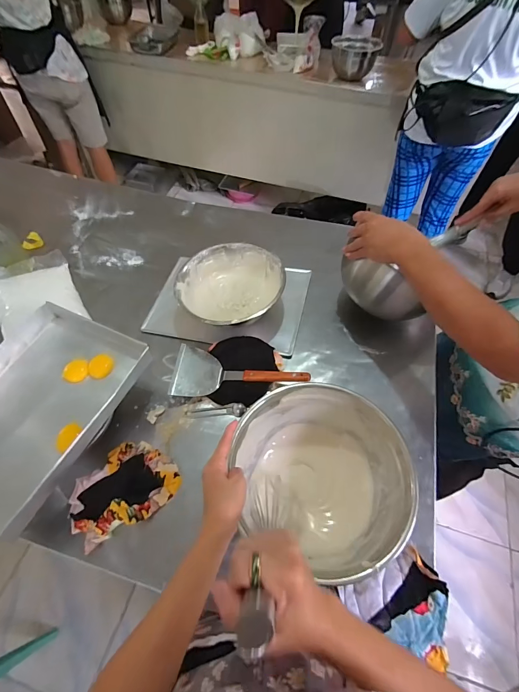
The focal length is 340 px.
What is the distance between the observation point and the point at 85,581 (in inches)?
43.27

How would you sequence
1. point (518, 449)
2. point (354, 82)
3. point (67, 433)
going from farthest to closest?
point (354, 82)
point (518, 449)
point (67, 433)

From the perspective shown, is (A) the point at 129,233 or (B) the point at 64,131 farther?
(B) the point at 64,131

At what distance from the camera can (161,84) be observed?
1828 millimetres

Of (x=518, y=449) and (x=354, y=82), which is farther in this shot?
(x=354, y=82)

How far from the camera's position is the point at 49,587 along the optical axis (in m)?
1.113

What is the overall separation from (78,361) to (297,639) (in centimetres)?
53.9

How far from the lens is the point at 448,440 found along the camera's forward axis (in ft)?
3.166

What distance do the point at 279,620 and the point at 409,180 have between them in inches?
61.35

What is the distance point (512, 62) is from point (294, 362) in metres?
1.121

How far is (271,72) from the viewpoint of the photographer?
5.329ft

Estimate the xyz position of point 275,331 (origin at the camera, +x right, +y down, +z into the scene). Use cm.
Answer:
(3.6, -3.2, 74.4)

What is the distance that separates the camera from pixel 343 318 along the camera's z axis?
77.5 centimetres

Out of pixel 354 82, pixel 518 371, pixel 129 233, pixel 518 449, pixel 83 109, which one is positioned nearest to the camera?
pixel 518 371

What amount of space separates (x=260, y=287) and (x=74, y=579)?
112.9 centimetres

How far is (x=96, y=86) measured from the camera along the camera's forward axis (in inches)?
72.29

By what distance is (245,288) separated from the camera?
2.559 feet

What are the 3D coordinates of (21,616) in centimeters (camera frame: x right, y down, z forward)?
(-74.6, 84.8, 105.1)

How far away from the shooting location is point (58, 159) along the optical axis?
2066 mm

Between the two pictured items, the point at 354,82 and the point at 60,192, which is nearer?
the point at 60,192

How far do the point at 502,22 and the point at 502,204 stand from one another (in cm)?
68.3

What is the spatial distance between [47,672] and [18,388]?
98.2cm

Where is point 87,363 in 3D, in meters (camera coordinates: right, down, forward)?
(-0.310, 0.032, 0.605)
